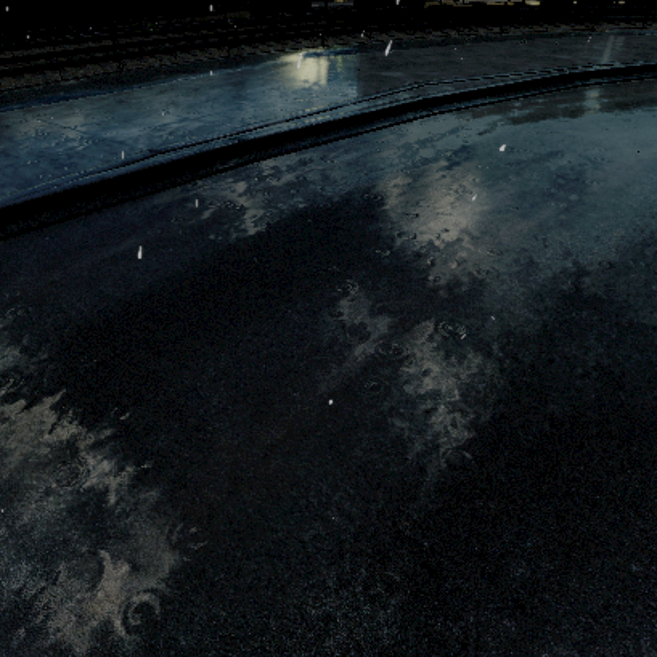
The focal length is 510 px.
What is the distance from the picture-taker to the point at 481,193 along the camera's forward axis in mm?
8410

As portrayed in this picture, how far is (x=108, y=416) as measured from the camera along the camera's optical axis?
4.11 m

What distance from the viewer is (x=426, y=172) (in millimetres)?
9191

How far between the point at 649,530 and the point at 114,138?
1014cm

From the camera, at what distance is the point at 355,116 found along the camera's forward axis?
1131cm

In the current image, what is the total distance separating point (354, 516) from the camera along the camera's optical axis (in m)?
3.42

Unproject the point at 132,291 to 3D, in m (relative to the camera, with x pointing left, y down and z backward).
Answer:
(2.26, -0.41, -5.79)

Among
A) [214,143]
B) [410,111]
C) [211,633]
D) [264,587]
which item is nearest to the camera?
[211,633]

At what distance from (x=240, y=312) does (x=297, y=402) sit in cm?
155

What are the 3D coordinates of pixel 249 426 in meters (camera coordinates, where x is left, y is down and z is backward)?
(0.65, 0.81, -4.09)

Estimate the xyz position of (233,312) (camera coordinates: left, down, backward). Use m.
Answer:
(1.03, -0.15, -5.47)

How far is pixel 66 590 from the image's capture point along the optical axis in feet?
9.44

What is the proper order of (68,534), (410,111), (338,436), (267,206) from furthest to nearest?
(410,111) → (267,206) → (338,436) → (68,534)

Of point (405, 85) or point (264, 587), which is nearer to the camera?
point (264, 587)

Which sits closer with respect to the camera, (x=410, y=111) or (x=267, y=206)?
(x=267, y=206)

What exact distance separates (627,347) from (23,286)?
6.48m

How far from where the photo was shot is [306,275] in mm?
6168

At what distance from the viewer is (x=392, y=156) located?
390 inches

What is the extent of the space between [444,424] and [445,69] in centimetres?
1406

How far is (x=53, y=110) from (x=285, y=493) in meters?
11.8

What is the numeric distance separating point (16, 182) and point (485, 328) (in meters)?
7.29

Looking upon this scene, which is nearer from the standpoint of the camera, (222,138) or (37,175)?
(37,175)

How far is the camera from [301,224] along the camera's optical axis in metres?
7.38
